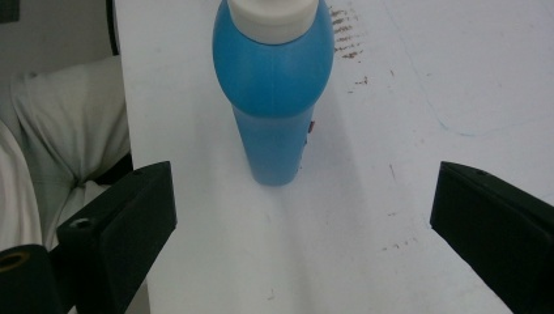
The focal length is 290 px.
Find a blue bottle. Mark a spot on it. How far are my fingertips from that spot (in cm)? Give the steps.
Where the fingertips would meet: at (299, 173), depth ≈ 11.2 cm
Blue bottle: at (273, 42), depth ≈ 9.9 cm
Ahead = object depth − fingertip depth = 9.9 − 11.2 = -1.3 cm
Right of the fingertips ≈ -1.0 cm
Down from the fingertips ≈ -4.7 cm
Total distance = √(ahead² + right² + down²) = √((-1.3)² + (-1.0)² + (-4.7)²) = 5.0 cm
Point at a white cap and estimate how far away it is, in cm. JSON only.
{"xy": [272, 21], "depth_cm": 9.0}
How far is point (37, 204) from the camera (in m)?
0.365
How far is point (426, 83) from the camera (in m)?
0.295
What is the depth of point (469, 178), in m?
0.081
